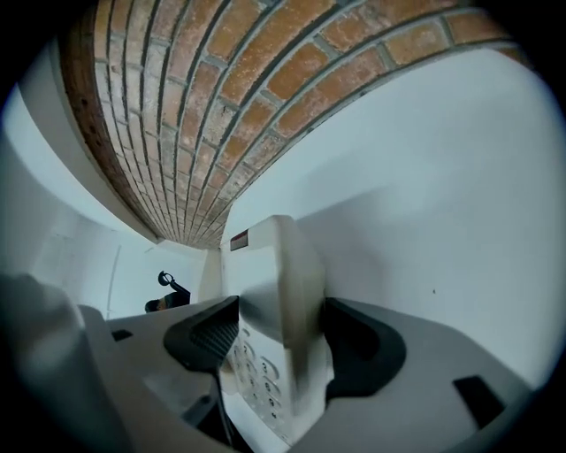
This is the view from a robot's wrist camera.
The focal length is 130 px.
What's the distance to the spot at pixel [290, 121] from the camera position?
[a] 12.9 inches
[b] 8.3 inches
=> [b]
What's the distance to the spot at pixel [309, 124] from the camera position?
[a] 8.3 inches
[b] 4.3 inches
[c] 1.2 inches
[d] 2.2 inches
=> [a]
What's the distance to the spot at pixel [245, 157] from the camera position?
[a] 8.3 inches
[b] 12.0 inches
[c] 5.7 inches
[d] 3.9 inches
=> [b]
